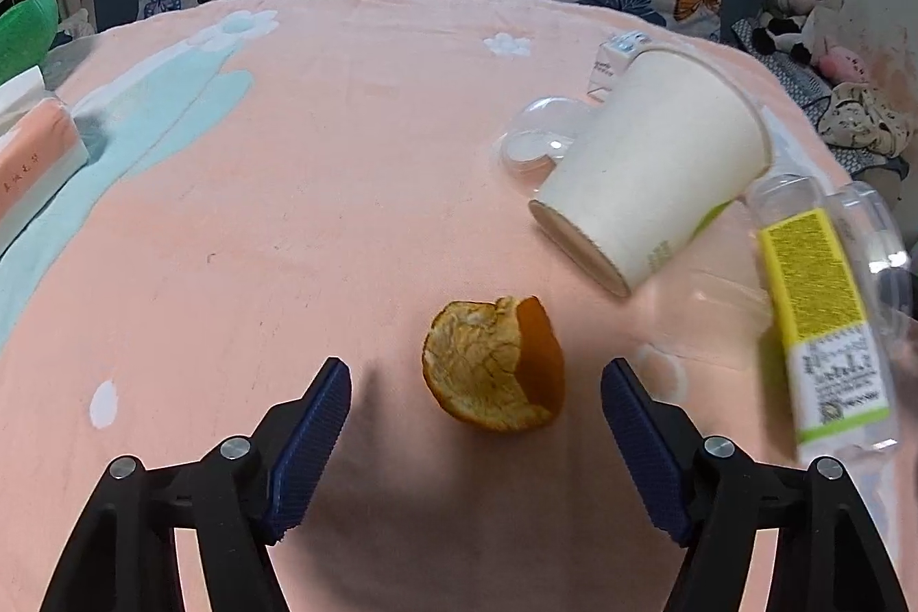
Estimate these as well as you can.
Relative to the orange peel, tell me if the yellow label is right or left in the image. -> right
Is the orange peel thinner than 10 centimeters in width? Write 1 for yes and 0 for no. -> 1
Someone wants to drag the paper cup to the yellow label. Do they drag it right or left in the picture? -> right
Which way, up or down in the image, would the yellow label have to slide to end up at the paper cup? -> up
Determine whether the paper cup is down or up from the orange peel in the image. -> up
